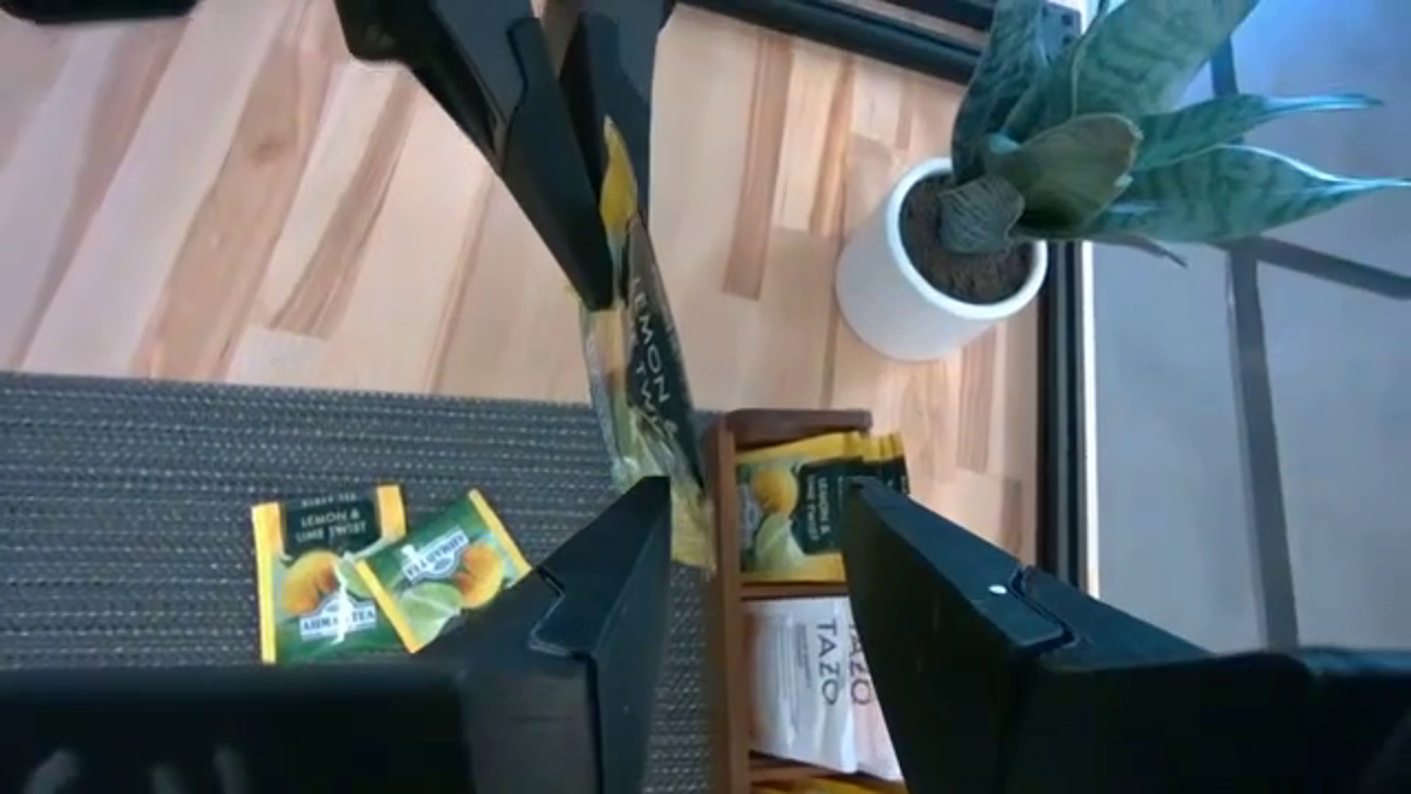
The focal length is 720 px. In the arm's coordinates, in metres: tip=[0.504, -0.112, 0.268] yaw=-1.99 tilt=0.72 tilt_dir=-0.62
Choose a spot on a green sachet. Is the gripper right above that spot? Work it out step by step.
Green sachet: at (437, 574)
Spot straight below the gripper: (628, 609)
Gap right in the image ~ -0.093 m
Gap up in the image ~ 0.014 m
Image right, in the arm's axes = (cos(yaw), sin(yaw)) = (cos(-1.99), sin(-1.99)) = (-0.407, -0.913)
Image up, in the arm's axes = (-sin(yaw), cos(yaw)) = (0.913, -0.407)
Move = gap right * image right + gap up * image up = -0.093 * (-0.407, -0.913) + 0.014 * (0.913, -0.407) = (0.051, 0.079) m
Goal = tip + move = (0.504, -0.112) + (0.051, 0.079) = (0.555, -0.033) m
Distance to move = sqrt(0.051**2 + 0.079**2) = 0.094 m
Lined up (within 0.02 m)? 0.094 >= 0.02, so no
